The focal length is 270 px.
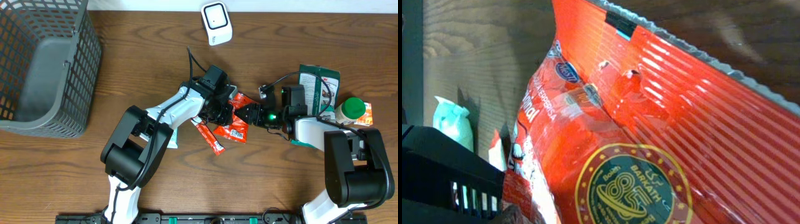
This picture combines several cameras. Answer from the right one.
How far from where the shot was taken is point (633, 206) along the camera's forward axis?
0.08 meters

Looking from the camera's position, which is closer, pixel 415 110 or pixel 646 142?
pixel 646 142

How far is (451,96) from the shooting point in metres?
0.33

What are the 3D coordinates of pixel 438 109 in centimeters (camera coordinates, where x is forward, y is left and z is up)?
(28.4, 17.2, 0.2)

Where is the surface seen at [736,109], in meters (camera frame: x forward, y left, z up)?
(0.069, -0.034, 0.000)

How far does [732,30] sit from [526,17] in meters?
0.14

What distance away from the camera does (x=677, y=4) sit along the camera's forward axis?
99 mm

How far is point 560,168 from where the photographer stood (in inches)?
3.82

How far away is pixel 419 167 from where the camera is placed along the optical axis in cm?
11.1

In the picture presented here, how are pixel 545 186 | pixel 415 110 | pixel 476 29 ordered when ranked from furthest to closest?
pixel 415 110
pixel 476 29
pixel 545 186

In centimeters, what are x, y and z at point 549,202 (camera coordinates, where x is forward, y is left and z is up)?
(10.0, 1.9, -3.4)

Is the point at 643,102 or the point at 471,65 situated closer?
the point at 643,102

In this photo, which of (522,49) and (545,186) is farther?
(522,49)

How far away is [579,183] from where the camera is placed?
0.293 feet

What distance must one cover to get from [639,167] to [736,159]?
0.03 m

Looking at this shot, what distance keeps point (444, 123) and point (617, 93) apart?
22.1 centimetres

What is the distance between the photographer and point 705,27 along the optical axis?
0.300 feet

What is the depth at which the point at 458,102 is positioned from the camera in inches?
12.13

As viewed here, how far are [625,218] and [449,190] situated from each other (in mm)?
87

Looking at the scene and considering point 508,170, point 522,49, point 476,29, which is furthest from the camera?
point 476,29

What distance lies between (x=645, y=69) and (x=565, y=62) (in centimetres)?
5.0

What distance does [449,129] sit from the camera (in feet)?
0.81
